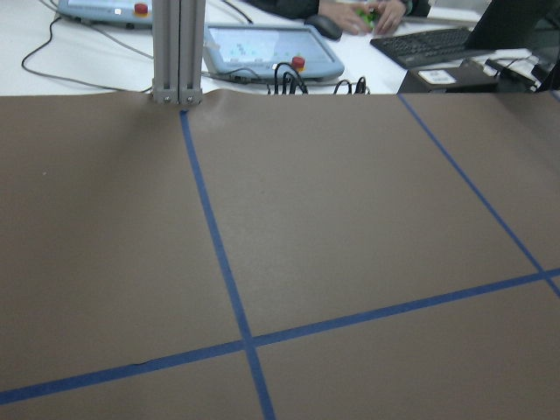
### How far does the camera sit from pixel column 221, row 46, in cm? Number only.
88.4

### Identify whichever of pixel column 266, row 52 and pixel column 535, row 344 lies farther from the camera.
pixel column 266, row 52

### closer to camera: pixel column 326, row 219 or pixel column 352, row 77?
pixel column 326, row 219

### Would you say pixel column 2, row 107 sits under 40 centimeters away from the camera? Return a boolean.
False

